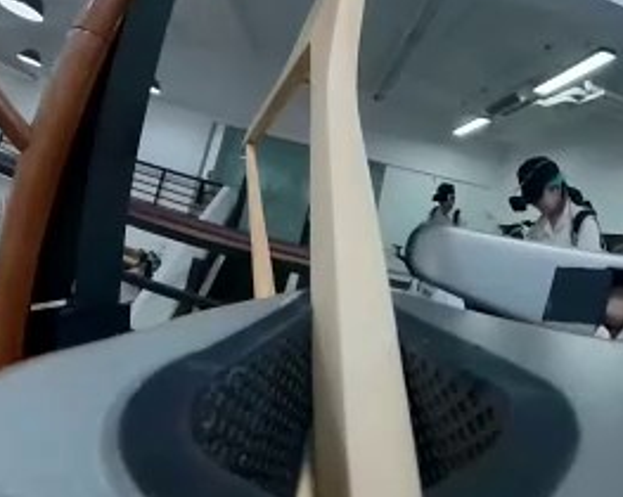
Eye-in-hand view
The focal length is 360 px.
Relative to the camera, the spot at pixel 579,41 sits at a depth of 8.6 ft.
The spot at pixel 176,145 has a depth from the camera of 16.9 ft.
The z-distance from the camera to the spot at pixel 422,110 is 15.6 ft.
The camera is separated from the spot at pixel 5,247 by 0.7 ft.
Relative to the camera, the spot at pixel 581,67 sits at a depth of 8.2 ft.
The depth of the spot at pixel 117,166 is 0.8 ft.
The picture puts the spot at pixel 536,131 at a depth of 15.0 ft.
